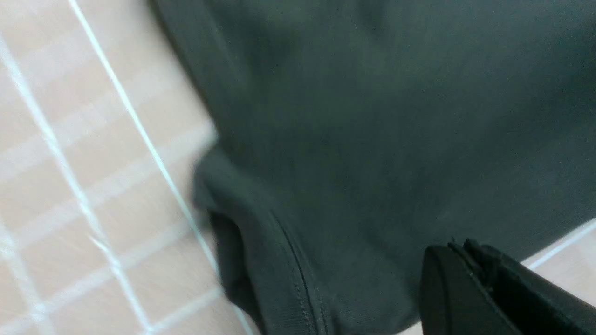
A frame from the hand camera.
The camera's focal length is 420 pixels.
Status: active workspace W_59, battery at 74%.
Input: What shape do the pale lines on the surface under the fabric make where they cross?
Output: They cross to form four-sided, box-like shapes.
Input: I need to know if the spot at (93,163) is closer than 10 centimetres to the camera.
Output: No
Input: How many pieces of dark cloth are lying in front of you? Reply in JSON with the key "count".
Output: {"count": 1}
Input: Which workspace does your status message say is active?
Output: W_59
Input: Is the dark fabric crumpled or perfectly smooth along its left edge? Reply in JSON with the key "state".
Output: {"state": "crumpled"}
